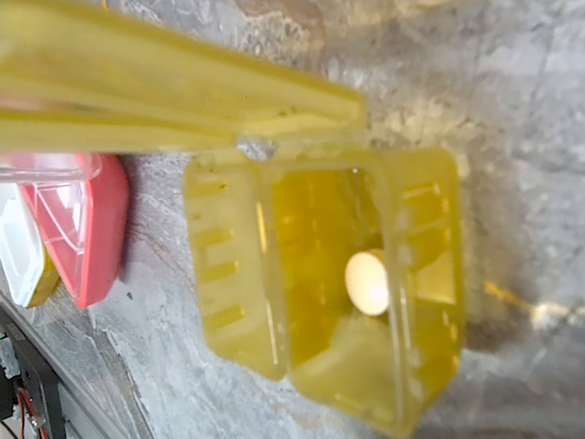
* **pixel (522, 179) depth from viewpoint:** 3 in
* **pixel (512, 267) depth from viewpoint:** 3 in
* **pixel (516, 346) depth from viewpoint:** 3 in
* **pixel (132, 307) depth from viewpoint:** 8 in
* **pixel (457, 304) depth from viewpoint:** 3 in
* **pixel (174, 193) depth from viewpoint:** 6 in
